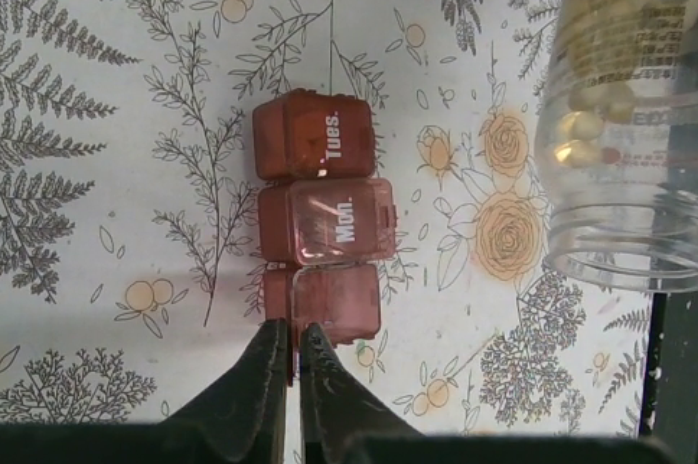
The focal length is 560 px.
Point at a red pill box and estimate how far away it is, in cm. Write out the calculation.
Location: (307, 134)
Edges: (255, 136), (373, 131)
Apparent size = sqrt((373 - 255)^2 + (136 - 131)^2) = 118 px
Real size: about 4.0 cm
Depth = focal length * real size / apparent size = 560 * 4.0 / 118 = 19.0 cm
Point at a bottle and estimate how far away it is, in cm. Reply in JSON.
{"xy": [648, 139], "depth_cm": 12.0}
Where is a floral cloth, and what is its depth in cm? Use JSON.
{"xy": [52, 78], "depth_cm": 17.6}
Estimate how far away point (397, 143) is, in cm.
22.9
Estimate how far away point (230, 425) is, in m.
0.080
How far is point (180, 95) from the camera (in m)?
0.192
